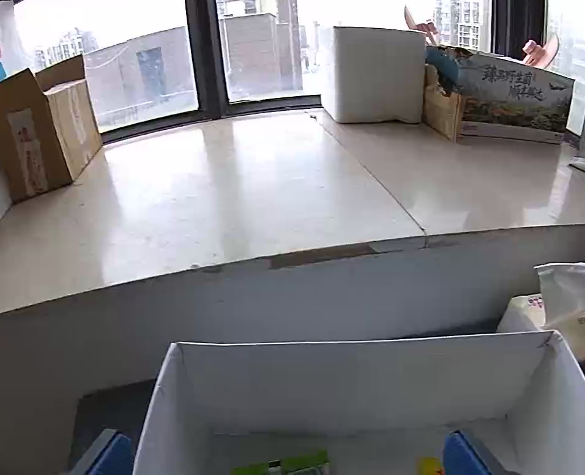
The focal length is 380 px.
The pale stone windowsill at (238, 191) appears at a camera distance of 423 mm.
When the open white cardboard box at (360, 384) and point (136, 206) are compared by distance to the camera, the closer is the open white cardboard box at (360, 384).
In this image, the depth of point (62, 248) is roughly 358 mm.
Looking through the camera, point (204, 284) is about 305 mm away.
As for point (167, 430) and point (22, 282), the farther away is point (22, 282).
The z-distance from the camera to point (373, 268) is 328 mm.
